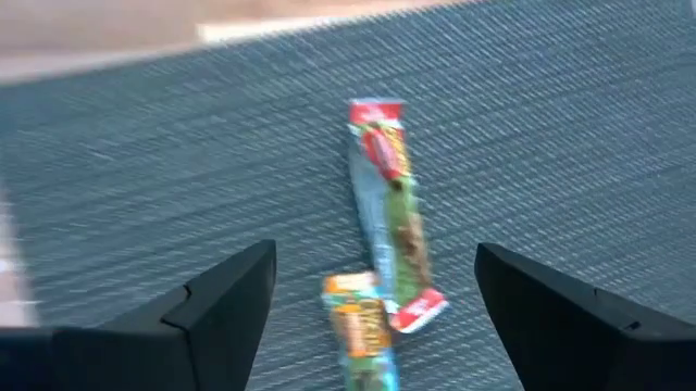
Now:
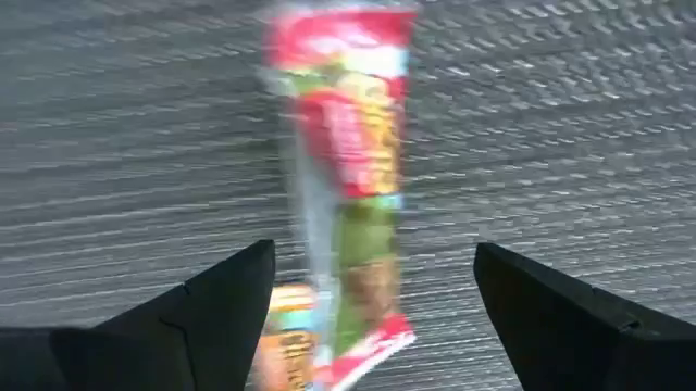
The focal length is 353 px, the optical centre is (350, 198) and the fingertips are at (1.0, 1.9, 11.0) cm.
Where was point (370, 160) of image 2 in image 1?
[397, 159]
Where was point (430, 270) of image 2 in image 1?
[454, 249]
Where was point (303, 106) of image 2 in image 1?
[363, 139]
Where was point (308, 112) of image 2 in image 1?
[365, 141]
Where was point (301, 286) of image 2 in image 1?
[366, 271]
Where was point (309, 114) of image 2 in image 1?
[365, 142]
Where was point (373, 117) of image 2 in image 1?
[394, 142]
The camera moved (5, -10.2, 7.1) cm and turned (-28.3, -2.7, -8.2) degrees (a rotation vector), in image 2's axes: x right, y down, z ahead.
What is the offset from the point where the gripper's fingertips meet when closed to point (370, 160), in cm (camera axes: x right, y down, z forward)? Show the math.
In image 1: (397, 159)
Lens distortion: small
Without the rotation = (397, 159) rotated by (28.3, 2.7, 8.2) degrees = (446, -35)
Parallax in y = -35 − 160 = -195 px
Pixels from centre = -35 − 198 = -233 px
Depth = (focal length × move down − pixels from centre × move ahead) ÷ parallax = (353 × (-10.2) − (-233) × 7.1) ÷ (-195) = (-3600.6 − (-1654.3)) ÷ (-195) = -1946.3 ÷ (-195) = 10.0 cm
Right of the camera = (x − centre x) × depth ÷ focal length = (370 − 350) × 10.0 ÷ 353 = 0.6 cm
Down from the camera = (y − centre y) × depth ÷ focal length = (160 − 198) × 10.0 ÷ 353 = -1.1 cm
From the fingertips = (right, down, depth) − fingertips = (0.6, -1.1, 10.0) − (1.0, 1.9, 11.0) = (-0.4, -3.0, -1.0) cm
Would closing now pinch that exact spot? no
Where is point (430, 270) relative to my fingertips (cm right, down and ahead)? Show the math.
In image 1: (454, 249)
Lens distortion: small
Without the rotation = (454, 249) rotated by (28.3, 2.7, 8.2) degrees = (482, 86)
Parallax in y = 86 − 270 = -184 px
Pixels from centre = 86 − 198 = -112 px
Depth = (focal length × move down − pixels from centre × move ahead) ÷ parallax = (353 × (-10.2) − (-112) × 7.1) ÷ (-184) = (-3600.6 − (-795.2)) ÷ (-184) = -2805.4 ÷ (-184) = 15.2 cm
Right of the camera = (x − centre x) × depth ÷ focal length = (430 − 350) × 15.2 ÷ 353 = 3.4 cm
Down from the camera = (y − centre y) × depth ÷ focal length = (270 − 198) × 15.2 ÷ 353 = 3.1 cm
From the fingertips = (right, down, depth) − fingertips = (3.4, 3.1, 15.2) − (1.0, 1.9, 11.0) = (2.4, 1.2, 4.2) cm
Would closing now pinch that exact spot? no
